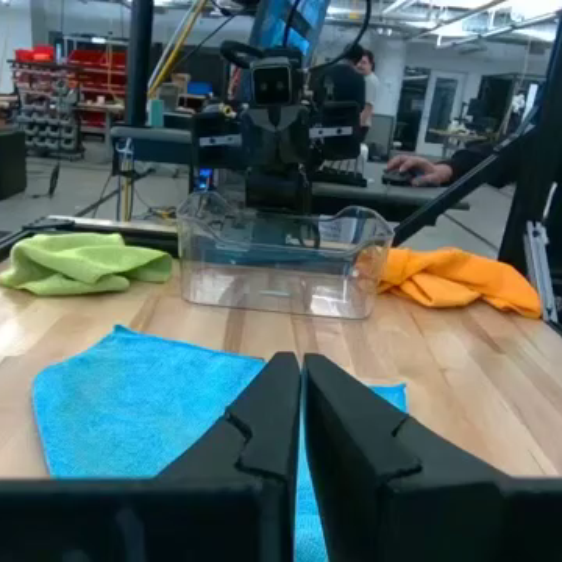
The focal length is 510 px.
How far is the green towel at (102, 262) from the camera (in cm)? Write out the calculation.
Real span ≈ 15.1 cm
Edge pixels: (12, 266), (170, 260)
Apparent span = √((170 - 12)² + (266 - 260)²) = 158 px
Depth = focal length × real span / apparent span = 510 × 15.1 / 158 = 48.7 cm
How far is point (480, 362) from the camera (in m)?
0.401
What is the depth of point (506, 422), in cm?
34.0
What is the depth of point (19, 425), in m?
0.297
